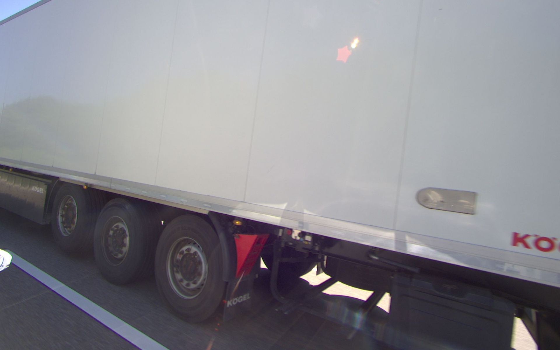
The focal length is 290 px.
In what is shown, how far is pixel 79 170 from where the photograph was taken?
3821mm

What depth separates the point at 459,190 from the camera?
171 centimetres

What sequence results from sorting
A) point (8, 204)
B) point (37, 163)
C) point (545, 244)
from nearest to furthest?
point (545, 244), point (37, 163), point (8, 204)

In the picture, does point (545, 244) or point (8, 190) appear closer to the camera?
point (545, 244)

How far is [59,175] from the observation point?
4.25 m

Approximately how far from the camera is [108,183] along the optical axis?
140 inches

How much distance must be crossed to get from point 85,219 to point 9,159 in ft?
8.61

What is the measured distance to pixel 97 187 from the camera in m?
3.66

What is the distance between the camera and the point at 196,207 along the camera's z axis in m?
2.73

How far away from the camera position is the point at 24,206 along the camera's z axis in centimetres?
493

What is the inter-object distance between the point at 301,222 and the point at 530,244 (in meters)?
1.30

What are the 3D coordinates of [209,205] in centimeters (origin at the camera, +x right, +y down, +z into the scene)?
(-66, 20, 268)

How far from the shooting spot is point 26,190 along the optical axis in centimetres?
487

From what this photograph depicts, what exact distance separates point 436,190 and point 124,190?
3194mm

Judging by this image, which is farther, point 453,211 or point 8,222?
point 8,222

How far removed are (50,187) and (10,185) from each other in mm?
1558

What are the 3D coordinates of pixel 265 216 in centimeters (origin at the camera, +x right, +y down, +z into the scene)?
(-13, 27, 238)

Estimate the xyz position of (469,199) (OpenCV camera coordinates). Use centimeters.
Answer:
(110, 9, 168)

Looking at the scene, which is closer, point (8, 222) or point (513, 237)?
point (513, 237)

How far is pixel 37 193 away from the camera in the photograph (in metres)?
4.63

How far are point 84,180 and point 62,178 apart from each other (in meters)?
0.64

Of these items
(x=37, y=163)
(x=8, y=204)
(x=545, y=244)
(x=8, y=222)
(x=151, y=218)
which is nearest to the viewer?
(x=545, y=244)

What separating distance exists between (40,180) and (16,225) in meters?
1.49
